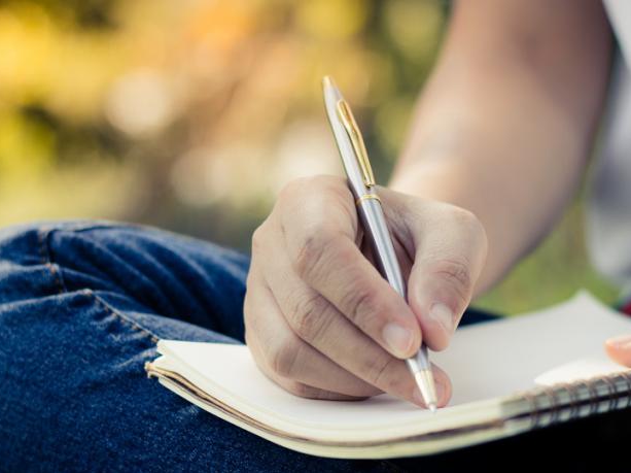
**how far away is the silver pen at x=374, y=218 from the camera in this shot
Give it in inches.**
Roughly 18.2 inches

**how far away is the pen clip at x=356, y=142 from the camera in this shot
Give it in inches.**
Roughly 19.5 inches

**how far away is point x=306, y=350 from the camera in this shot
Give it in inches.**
Roughly 17.4 inches

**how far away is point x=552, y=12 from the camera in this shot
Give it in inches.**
Roughly 27.5 inches

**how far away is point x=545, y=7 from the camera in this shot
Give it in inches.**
Roughly 27.5 inches

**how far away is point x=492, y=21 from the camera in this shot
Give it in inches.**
Roughly 27.7 inches

